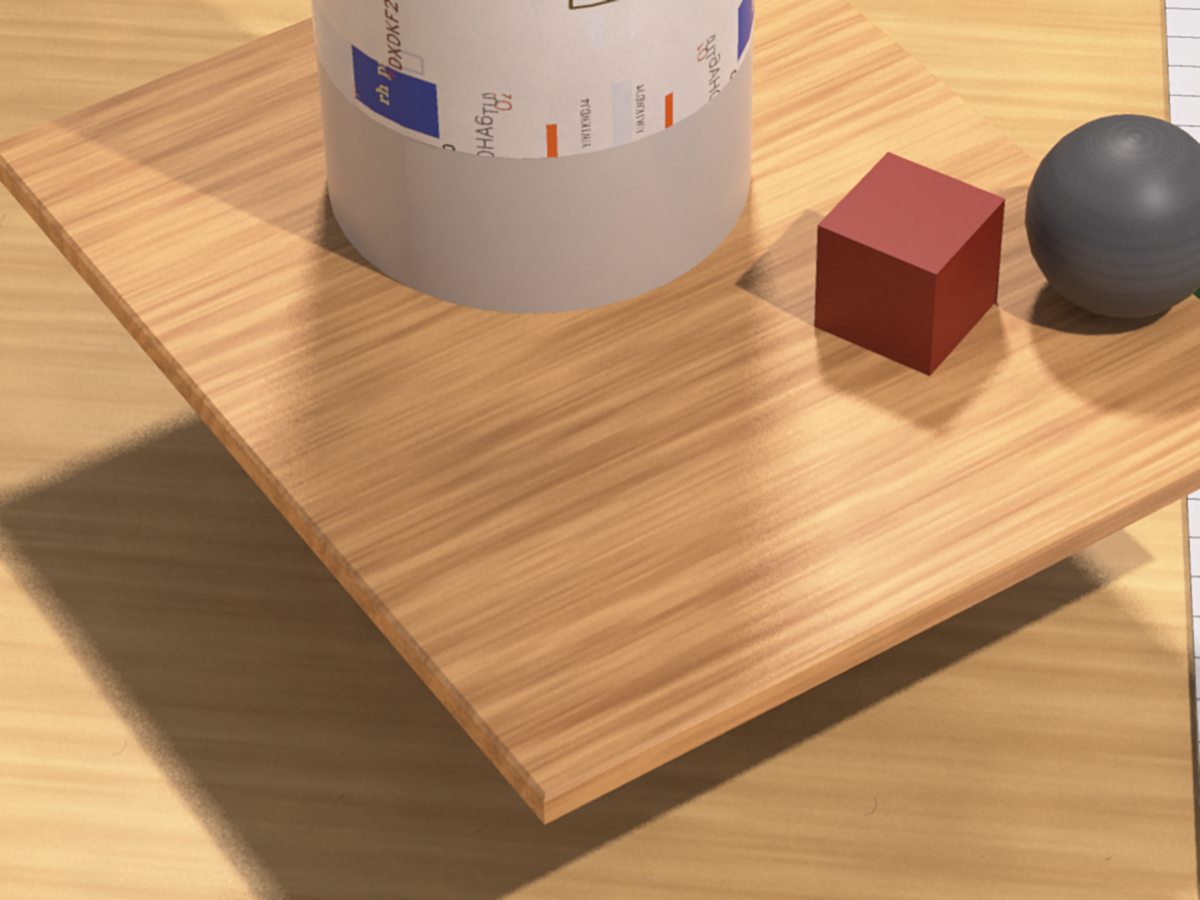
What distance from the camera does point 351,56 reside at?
69.9 cm

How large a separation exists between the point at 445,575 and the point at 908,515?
0.088 m

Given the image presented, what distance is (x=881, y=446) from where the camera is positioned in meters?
0.694

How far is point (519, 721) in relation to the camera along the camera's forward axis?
64.5 cm

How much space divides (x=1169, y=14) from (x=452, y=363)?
0.883 ft

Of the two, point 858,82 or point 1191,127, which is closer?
point 858,82

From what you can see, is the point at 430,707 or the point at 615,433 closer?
the point at 615,433

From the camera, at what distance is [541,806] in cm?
63.5

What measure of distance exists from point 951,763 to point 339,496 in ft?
0.454

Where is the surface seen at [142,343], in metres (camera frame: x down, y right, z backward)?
(-0.021, -0.092, -0.726)

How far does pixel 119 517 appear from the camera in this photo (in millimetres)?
784

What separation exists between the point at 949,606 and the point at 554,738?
8.0cm

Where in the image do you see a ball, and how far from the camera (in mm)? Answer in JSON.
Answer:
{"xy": [1119, 215], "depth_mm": 692}

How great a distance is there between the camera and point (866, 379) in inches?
27.86

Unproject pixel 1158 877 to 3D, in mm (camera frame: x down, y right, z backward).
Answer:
(83, 109, -708)

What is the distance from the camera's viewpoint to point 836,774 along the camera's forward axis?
728mm

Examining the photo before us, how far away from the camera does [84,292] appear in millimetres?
837

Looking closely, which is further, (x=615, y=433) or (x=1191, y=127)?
(x=1191, y=127)
